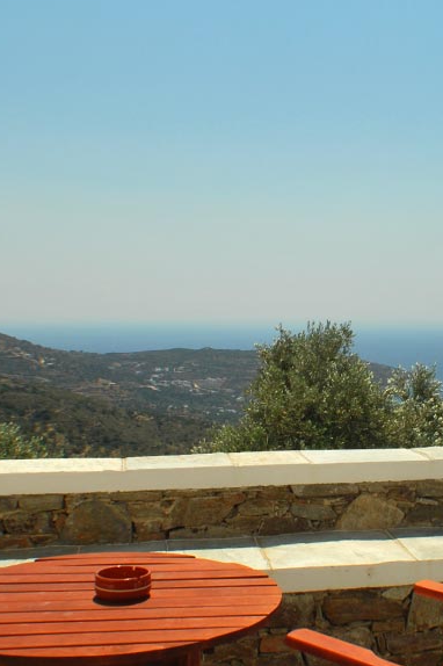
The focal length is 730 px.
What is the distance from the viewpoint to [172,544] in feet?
10.1

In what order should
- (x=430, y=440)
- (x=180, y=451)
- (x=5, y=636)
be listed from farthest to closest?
(x=180, y=451), (x=430, y=440), (x=5, y=636)

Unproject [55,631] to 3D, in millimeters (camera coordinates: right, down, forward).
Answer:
(-387, 695, 1685)

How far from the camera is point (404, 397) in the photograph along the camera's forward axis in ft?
40.2

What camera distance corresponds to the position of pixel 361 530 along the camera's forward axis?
3.23m

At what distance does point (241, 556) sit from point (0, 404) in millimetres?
13539

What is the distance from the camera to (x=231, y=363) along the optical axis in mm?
30415

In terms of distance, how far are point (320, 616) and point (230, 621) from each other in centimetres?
124

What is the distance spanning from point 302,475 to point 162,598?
1350mm

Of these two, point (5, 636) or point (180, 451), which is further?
point (180, 451)

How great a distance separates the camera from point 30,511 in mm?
3052

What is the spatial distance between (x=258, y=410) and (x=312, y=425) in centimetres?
98

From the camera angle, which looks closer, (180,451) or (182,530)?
(182,530)

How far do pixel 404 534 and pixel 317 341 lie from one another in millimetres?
8832

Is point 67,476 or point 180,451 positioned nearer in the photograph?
point 67,476

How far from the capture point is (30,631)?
168 centimetres

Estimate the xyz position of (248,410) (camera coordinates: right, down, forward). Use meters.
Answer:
(0.42, 1.19, 11.16)

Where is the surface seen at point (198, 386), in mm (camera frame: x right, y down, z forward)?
(-823, 2002, 26892)

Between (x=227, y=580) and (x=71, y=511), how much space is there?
123 cm

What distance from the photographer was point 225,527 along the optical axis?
3.17m

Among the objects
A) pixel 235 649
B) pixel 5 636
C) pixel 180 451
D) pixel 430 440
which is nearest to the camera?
pixel 5 636

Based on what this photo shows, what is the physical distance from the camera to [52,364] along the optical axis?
90.9 feet

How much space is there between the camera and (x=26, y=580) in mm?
2047
